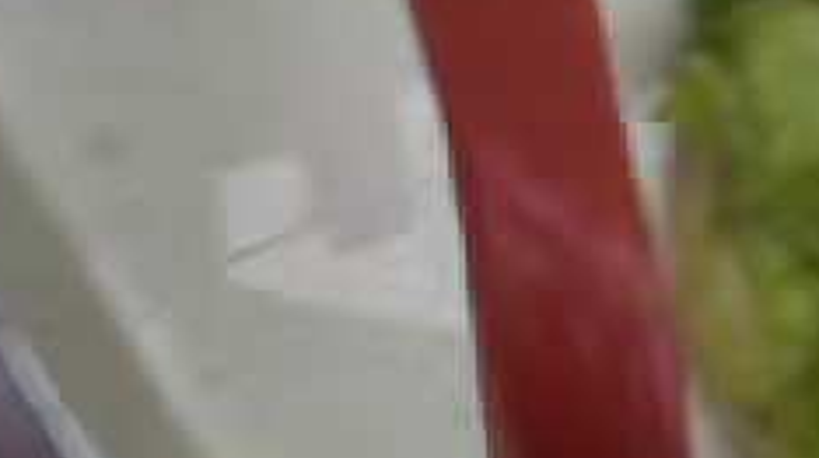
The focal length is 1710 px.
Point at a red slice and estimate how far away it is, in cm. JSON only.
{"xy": [568, 291], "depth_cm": 10.3}
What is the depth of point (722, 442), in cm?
25.8
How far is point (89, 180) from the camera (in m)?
0.224
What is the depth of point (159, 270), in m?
0.230
